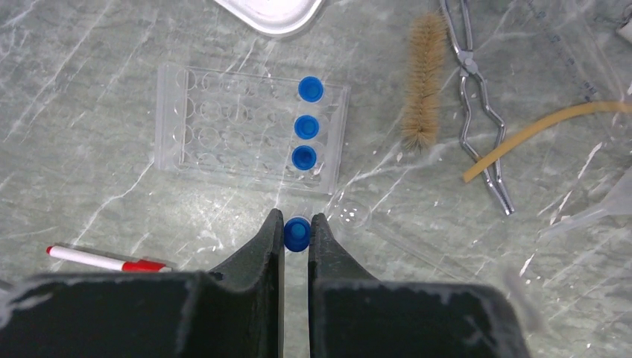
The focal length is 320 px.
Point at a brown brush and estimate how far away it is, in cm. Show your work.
Location: (419, 121)
Edges: (407, 79), (439, 82)
Span in pixels = sqrt((439 - 407)^2 + (82 - 79)^2) = 32 px
Real span ≈ 2.1 cm
Distance = focal length * real span / span in pixels = 320 * 2.1 / 32 = 21.0 cm
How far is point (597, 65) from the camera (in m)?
0.235
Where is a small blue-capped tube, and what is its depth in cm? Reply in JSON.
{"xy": [295, 234], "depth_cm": 11.2}
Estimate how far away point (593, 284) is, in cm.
26.6
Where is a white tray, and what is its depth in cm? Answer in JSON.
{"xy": [277, 18], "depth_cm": 23.1}
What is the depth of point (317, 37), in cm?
24.2
